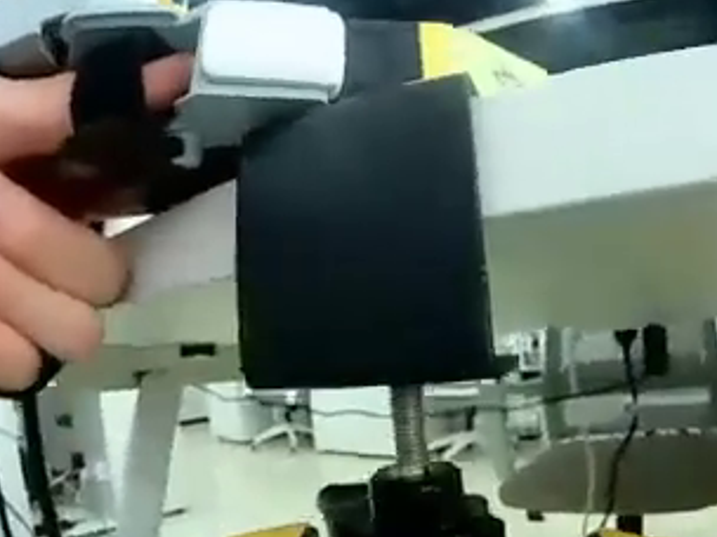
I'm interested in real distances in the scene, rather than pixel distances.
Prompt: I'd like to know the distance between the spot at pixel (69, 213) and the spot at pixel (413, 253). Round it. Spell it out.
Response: twelve centimetres

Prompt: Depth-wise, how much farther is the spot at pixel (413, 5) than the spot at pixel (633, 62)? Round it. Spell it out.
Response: two hundred eighty-eight centimetres

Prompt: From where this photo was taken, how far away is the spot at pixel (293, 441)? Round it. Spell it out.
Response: three hundred fifty-six centimetres

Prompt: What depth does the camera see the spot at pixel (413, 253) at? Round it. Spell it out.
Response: eight centimetres

